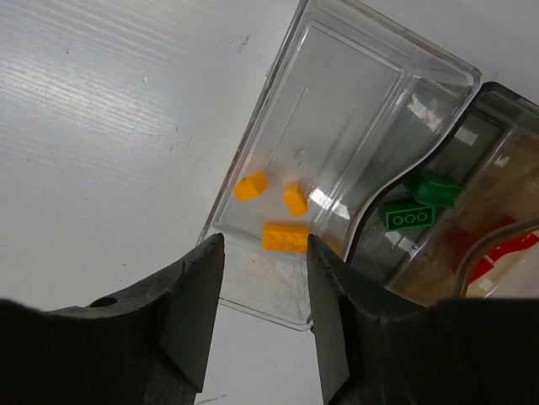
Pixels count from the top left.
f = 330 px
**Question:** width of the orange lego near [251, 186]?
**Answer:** 1.4 cm

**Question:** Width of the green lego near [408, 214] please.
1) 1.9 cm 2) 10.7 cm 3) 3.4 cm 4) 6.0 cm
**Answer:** 1)

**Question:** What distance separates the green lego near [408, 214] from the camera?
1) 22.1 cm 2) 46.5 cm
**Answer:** 1)

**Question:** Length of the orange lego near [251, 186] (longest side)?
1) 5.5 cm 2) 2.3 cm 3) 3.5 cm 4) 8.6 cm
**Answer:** 2)

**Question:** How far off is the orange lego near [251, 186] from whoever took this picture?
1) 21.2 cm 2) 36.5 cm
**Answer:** 1)

